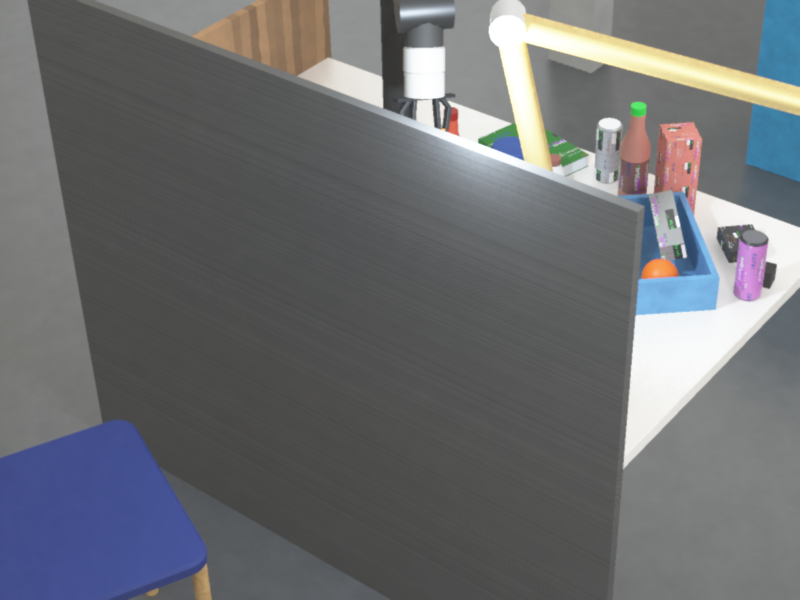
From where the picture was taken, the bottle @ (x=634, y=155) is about 3.2 m away.
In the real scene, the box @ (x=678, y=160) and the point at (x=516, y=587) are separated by 0.9 m, point to point.
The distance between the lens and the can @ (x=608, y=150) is 3.3 m.
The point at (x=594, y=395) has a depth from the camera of 2.6 m.
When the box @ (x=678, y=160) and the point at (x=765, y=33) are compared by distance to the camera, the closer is the box @ (x=678, y=160).
